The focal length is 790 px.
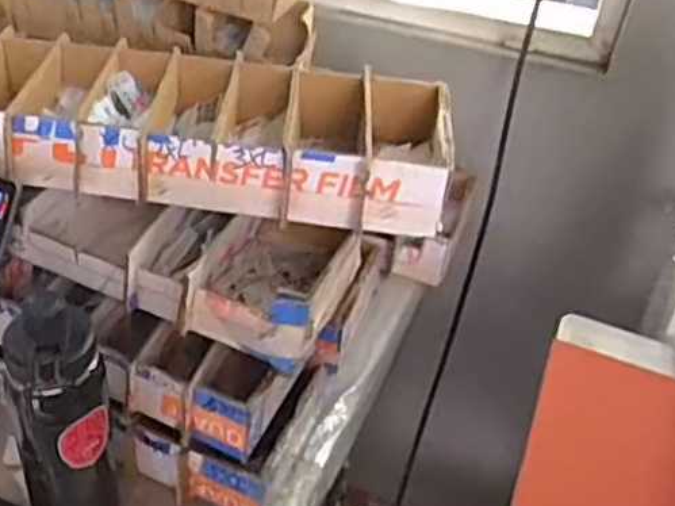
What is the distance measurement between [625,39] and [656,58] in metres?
0.04

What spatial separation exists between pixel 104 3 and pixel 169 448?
0.54m

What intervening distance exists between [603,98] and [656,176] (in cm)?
13.2

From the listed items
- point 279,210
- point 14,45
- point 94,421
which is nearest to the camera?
point 94,421

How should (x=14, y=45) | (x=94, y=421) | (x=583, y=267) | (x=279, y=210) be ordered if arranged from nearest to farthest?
(x=94, y=421), (x=279, y=210), (x=14, y=45), (x=583, y=267)

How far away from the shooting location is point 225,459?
0.75 m

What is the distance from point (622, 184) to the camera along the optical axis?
1113mm

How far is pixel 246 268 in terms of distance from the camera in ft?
2.57

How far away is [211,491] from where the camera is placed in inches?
30.87

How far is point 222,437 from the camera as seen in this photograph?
73.0 cm

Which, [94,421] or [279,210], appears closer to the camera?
[94,421]

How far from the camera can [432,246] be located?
41.38 inches

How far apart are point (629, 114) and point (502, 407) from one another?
21.73 inches

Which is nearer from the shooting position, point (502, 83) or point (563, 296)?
point (502, 83)

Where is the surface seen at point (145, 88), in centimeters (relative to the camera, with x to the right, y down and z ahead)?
(-21.3, -18.3, 84.6)

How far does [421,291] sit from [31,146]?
0.56 m

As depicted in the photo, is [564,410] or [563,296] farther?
[563,296]

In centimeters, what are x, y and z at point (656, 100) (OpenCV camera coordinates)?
(39.5, -19.3, 102.6)

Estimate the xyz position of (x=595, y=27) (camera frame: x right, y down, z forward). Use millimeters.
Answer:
(324, -287, 1020)

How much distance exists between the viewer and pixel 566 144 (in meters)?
1.11

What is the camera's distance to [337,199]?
29.08 inches

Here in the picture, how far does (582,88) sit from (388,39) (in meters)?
0.27

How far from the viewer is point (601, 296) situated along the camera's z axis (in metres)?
1.21
